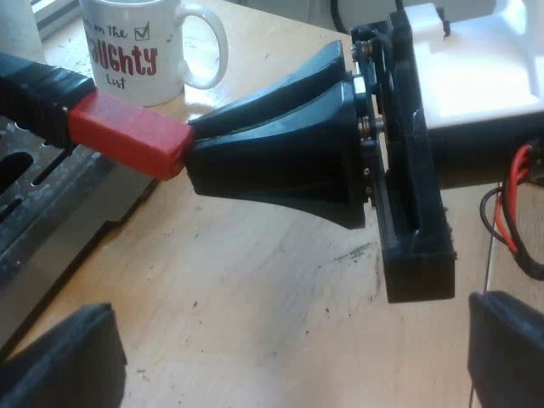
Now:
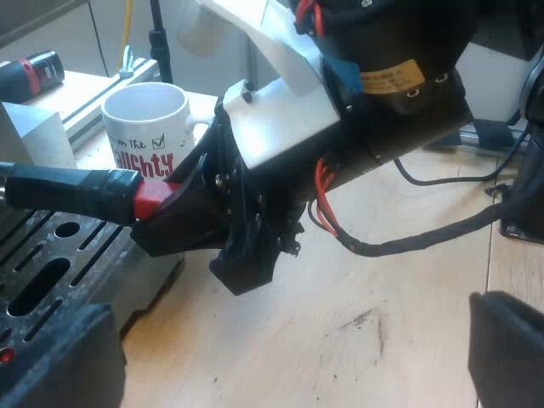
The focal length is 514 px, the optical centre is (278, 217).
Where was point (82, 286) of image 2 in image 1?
[46, 186]
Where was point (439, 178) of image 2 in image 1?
hidden
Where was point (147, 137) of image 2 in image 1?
[129, 24]
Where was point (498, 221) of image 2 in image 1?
hidden
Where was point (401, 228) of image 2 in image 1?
hidden
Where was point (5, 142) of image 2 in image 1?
out of view
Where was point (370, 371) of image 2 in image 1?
[365, 308]
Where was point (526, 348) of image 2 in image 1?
on the gripper
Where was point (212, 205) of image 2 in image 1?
moved
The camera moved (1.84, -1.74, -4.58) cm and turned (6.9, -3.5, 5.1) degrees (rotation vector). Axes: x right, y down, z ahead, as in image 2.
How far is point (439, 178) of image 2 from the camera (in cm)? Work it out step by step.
In image 1: hidden, so can't triangulate
Estimated depth ~ 55.2 cm
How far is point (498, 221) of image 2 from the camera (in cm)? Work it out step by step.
In image 1: hidden, so can't triangulate
Estimated depth ~ 49.9 cm
